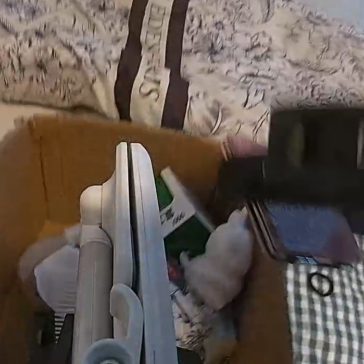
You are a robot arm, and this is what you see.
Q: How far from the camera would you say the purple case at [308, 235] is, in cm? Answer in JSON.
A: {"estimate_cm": 12.4}
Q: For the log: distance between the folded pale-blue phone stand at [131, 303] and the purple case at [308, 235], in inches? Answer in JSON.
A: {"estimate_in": 3.3}
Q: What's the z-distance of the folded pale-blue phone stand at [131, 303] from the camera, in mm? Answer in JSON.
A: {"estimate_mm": 71}
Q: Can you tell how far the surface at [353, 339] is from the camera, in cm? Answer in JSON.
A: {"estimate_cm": 31.3}
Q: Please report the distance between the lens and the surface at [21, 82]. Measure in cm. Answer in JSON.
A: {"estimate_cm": 54.1}
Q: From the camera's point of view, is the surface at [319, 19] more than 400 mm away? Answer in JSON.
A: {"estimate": true}
